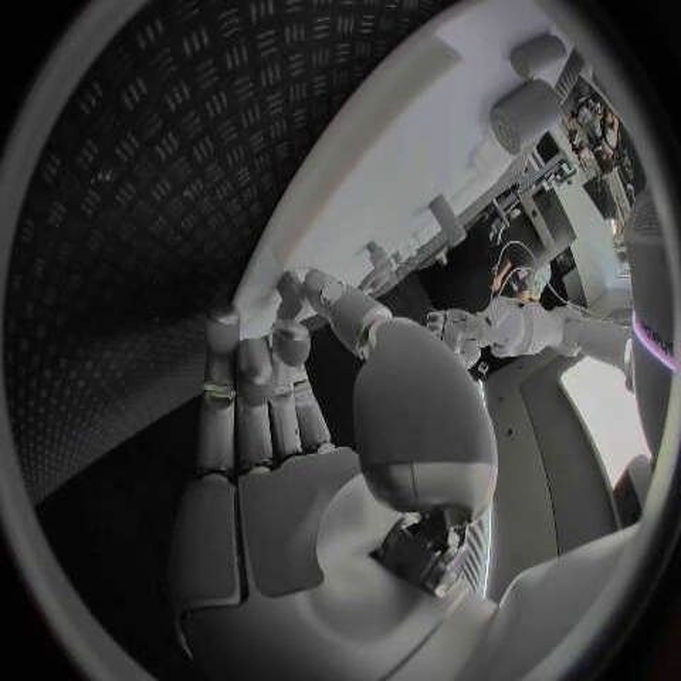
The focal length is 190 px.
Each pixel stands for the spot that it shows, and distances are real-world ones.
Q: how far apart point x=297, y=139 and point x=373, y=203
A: About 47 mm.
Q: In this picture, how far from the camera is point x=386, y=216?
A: About 112 mm.
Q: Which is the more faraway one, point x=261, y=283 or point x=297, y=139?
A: Point x=261, y=283.
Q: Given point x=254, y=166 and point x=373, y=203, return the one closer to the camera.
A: Point x=254, y=166.
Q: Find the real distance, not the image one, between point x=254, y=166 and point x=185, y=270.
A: About 49 mm.
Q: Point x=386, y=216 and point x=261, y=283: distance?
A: About 87 mm.
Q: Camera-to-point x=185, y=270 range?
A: About 70 mm.
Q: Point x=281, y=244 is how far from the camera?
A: About 83 mm.
